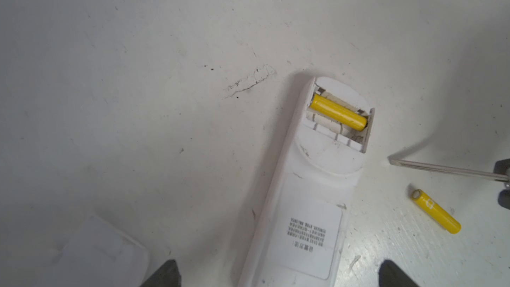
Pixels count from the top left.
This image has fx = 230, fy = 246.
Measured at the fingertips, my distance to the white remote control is 55 millimeters.
